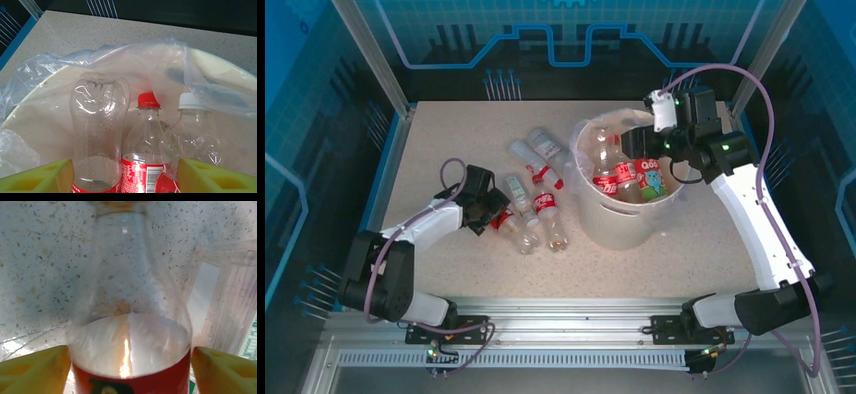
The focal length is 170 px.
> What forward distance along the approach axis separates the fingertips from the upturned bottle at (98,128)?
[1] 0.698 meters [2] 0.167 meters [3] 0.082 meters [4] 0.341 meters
3
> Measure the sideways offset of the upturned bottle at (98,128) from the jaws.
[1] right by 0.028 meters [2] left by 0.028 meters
2
